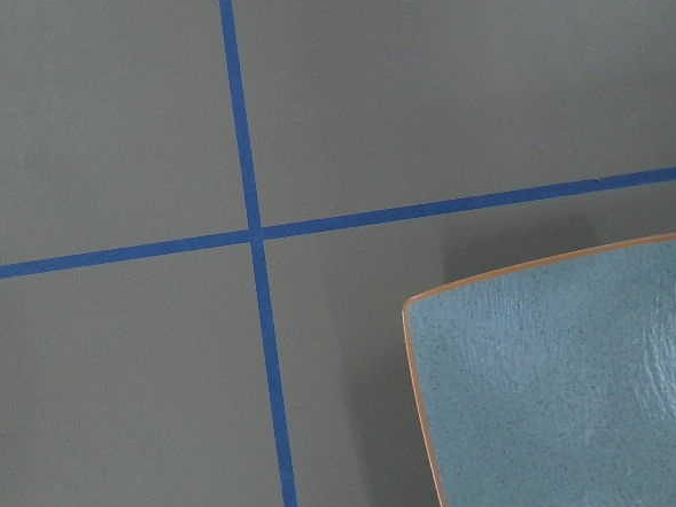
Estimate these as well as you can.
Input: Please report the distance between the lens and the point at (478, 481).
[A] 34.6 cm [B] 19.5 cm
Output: [A] 34.6 cm
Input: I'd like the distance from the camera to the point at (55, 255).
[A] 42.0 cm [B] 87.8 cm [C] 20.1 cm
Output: [A] 42.0 cm
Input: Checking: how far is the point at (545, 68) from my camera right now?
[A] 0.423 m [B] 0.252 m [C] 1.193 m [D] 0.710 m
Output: [A] 0.423 m
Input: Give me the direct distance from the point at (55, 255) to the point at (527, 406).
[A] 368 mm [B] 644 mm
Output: [A] 368 mm
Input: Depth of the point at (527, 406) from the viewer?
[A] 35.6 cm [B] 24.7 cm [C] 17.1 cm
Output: [A] 35.6 cm
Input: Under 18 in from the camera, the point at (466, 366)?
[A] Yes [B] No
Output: [A] Yes
